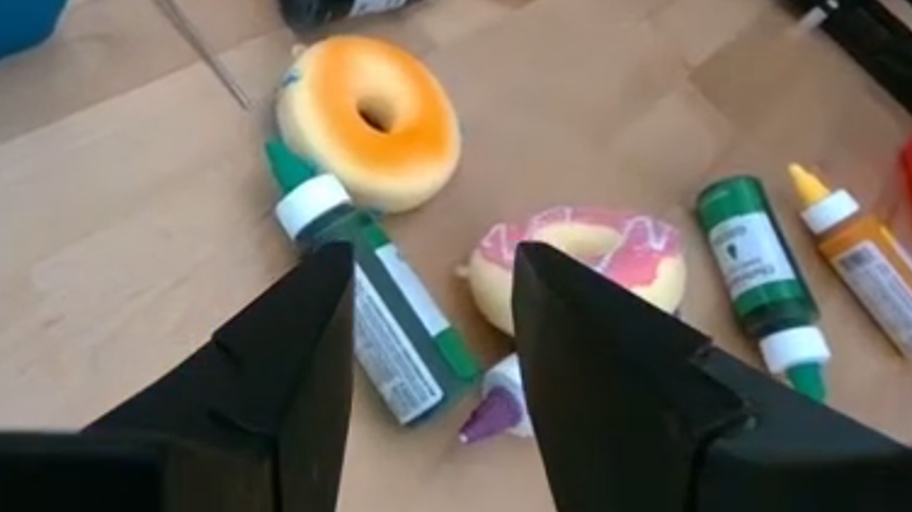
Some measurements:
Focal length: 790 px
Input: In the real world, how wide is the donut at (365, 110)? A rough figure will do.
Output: 8 cm.
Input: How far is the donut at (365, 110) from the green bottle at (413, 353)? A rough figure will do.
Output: 11 cm.
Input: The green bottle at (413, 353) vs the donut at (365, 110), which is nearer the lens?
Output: The green bottle.
